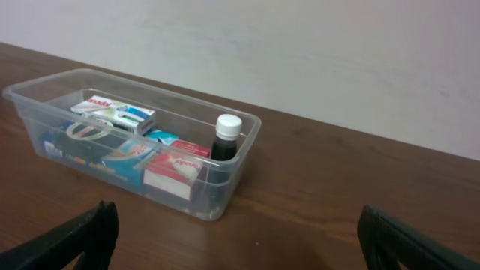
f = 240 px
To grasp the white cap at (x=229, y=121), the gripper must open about 2.7 cm.
